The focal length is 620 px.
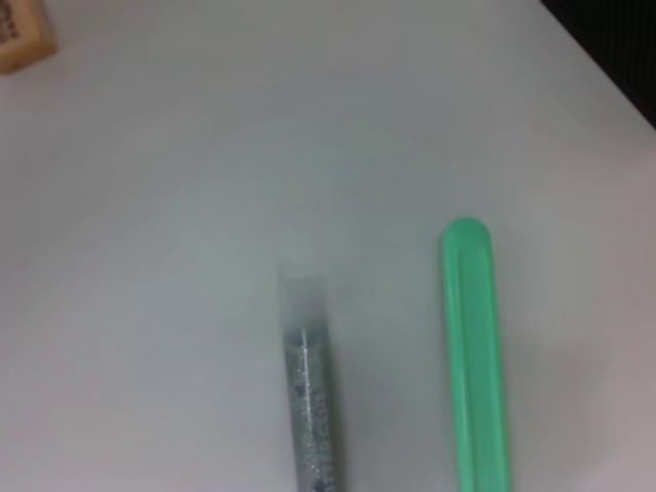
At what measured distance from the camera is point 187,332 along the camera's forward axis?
197mm

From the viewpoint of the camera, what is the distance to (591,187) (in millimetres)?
201

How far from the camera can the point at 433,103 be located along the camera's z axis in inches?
8.14

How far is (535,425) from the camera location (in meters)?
0.190

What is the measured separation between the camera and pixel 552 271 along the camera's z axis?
19.7cm

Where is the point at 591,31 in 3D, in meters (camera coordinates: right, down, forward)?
(0.081, -0.069, 0.198)

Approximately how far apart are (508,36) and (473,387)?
0.383 ft

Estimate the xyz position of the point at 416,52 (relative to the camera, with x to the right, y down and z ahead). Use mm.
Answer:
(28, -66, 210)

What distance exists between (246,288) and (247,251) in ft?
0.039

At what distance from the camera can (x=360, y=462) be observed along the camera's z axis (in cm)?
18.9

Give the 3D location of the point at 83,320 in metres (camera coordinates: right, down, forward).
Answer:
(-0.080, 0.023, 0.198)

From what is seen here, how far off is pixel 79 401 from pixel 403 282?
10.8 centimetres

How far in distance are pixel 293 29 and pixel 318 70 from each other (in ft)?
0.056

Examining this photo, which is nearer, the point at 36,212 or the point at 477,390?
the point at 477,390

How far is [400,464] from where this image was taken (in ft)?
0.620

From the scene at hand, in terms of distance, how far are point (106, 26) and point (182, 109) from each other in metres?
0.040

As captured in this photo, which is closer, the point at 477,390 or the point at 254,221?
the point at 477,390

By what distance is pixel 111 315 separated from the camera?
198mm

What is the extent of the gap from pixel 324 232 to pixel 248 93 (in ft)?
0.177

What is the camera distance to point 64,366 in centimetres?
19.6

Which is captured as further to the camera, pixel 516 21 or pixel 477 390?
pixel 516 21
